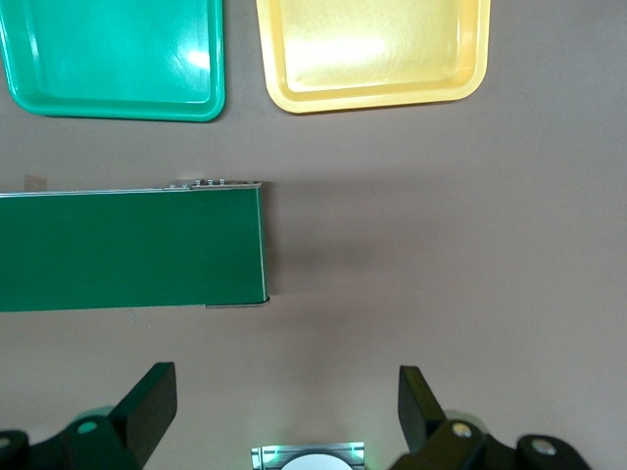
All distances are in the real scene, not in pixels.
- Give an estimate of the distance between the spot at pixel [588, 184] and the spot at pixel [125, 407]. Reply in plain English.
- distance from the spot at pixel [588, 184] to the spot at pixel [125, 407] is roughly 611 millimeters
- What is the distance between the camera and the spot at pixel [503, 168]? Reply in plain English.
- The distance from the camera to the spot at pixel [503, 168] is 513 millimeters.
- Quick one: depth of the spot at pixel [320, 384]? Reply in plain English.
- The distance between the lens and the spot at pixel [320, 384] is 614 millimeters.
- Can you tell me whether the spot at pixel [125, 407] or the spot at pixel [280, 385] is closer to the camera? Reply in plain English.
- Comparing the spot at pixel [125, 407] with the spot at pixel [280, 385], the nearer to the camera is the spot at pixel [125, 407].
- Measure the spot at pixel [126, 195] to the spot at pixel [280, 385], straight line. Reply in plain English.
- The straight-line distance between the spot at pixel [126, 195] and the spot at pixel [280, 385] is 374 millimeters.
- How far away does the spot at pixel [588, 184] sit from the point where this was shot? Reply in plain English.
- From where the picture was taken, the spot at pixel [588, 184] is about 523 millimeters away.
